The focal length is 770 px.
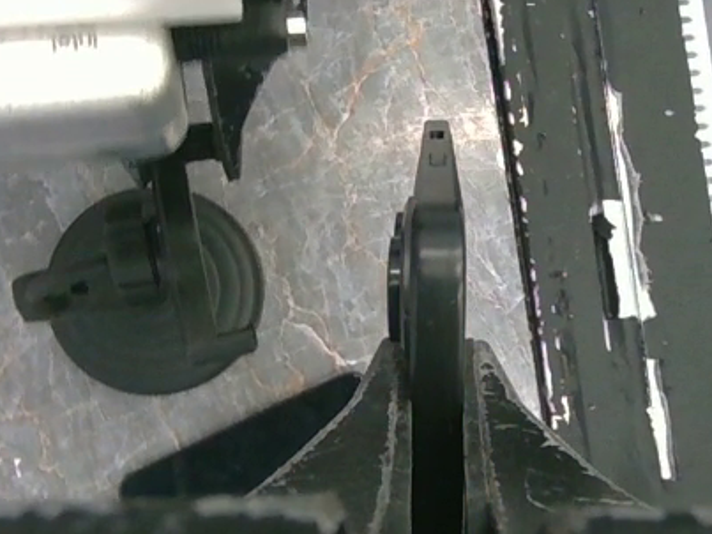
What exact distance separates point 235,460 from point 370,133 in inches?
7.70

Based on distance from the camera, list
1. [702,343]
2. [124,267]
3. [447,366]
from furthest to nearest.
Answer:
[702,343] → [124,267] → [447,366]

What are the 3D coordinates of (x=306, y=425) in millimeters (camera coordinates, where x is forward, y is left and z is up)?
(428, 26, -87)

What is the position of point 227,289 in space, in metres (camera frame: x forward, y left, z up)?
(0.427, 0.068, -0.012)

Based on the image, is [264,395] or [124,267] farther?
[264,395]

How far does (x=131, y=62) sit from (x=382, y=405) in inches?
2.22

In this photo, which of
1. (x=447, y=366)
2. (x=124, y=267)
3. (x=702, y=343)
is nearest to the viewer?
(x=447, y=366)

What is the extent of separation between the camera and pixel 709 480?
1.399ft

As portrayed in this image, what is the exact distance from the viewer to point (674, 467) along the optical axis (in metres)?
0.427

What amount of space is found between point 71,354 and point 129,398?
0.038 metres

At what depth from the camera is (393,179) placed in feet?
1.434

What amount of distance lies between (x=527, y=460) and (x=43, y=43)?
3.12 inches

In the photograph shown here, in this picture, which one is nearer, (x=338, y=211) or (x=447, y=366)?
(x=447, y=366)

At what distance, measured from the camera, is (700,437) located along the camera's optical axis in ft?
1.402

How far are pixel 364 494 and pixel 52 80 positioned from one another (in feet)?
0.217

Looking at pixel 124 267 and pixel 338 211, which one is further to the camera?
pixel 338 211

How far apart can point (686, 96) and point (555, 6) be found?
9.5cm

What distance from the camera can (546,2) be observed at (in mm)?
438

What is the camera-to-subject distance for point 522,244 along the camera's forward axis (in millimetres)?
440

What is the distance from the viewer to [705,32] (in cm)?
43.5

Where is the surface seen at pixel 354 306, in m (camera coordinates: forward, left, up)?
(0.436, 0.000, -0.022)

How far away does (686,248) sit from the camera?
1.413 ft

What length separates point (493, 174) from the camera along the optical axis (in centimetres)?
43.7
